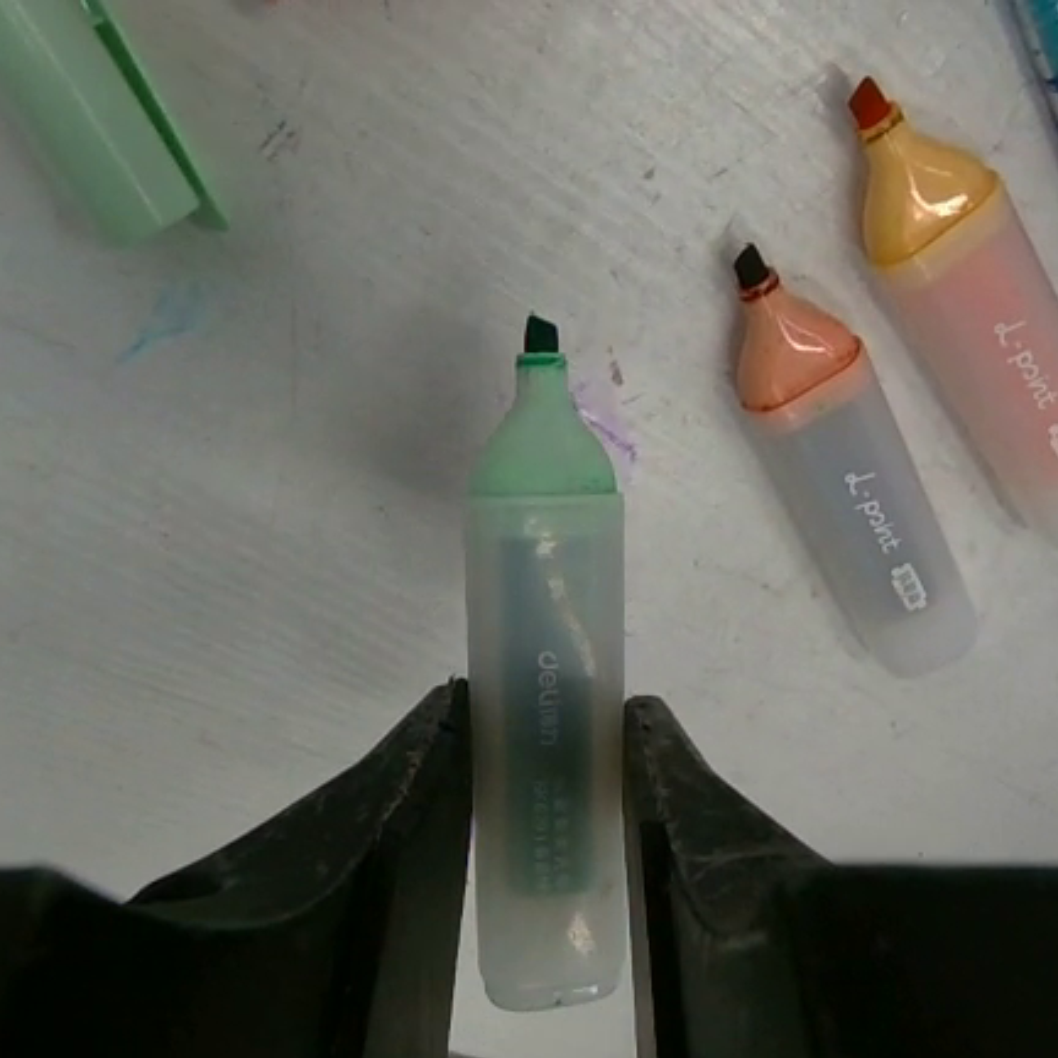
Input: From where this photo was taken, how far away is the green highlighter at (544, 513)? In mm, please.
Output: 131 millimeters
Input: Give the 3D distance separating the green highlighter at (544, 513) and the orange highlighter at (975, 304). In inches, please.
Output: 3.4 inches
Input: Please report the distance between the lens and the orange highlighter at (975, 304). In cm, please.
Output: 16.0 centimeters
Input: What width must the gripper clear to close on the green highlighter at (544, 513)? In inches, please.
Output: 0.9 inches
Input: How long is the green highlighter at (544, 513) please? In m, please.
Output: 0.101 meters
